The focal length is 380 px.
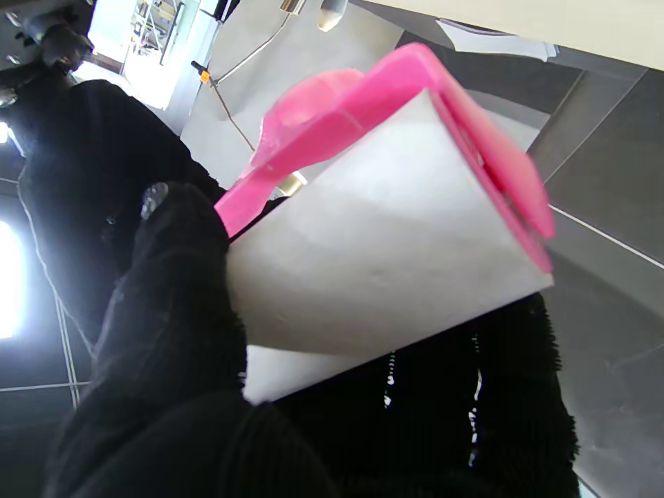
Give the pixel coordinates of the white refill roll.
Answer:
(385, 270)

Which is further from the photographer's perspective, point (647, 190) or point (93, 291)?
point (647, 190)

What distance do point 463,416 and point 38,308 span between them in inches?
144.48

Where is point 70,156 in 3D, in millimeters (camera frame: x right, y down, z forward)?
(-119, -42, 166)

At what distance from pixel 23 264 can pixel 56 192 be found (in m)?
3.896

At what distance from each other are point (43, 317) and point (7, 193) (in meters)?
1.722

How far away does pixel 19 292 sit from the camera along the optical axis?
113.33 inches

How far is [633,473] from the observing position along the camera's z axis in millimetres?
366

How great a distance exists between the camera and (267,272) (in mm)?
94

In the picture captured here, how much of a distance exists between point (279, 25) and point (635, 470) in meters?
0.960

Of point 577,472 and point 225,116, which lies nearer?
point 577,472

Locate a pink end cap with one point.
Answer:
(490, 160)

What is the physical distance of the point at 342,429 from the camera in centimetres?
10.2

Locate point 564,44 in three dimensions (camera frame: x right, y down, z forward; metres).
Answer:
(0.252, -0.221, 0.425)

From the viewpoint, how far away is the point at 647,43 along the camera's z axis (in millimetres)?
339

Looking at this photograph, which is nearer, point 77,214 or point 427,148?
point 427,148

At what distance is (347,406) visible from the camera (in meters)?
0.106

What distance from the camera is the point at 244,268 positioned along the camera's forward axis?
0.096 m

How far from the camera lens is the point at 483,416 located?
0.336 feet
